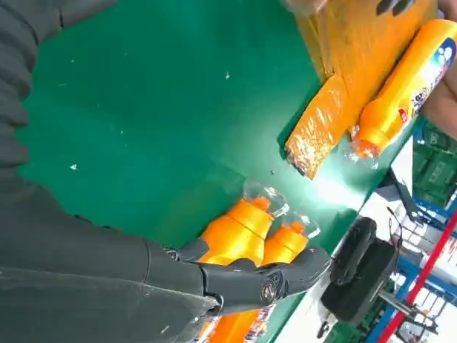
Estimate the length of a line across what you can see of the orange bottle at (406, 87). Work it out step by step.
Physical span ≈ 28.2 cm
Edge pixels: (357, 156), (453, 22)
Span in pixels = √((453 - 357)² + (156 - 22)²) = 165 px
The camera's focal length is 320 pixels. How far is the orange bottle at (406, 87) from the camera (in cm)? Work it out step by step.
Distance from the camera = focal length · physical span / span in pixels = 320 · 28.2 / 165 = 54.7 cm
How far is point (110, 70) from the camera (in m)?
0.236
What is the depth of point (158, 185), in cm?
31.8
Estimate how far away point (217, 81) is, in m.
0.313
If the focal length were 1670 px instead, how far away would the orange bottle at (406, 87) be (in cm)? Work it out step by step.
Distance from the camera = focal length · physical span / span in pixels = 1670 · 28.2 / 165 = 285.4 cm
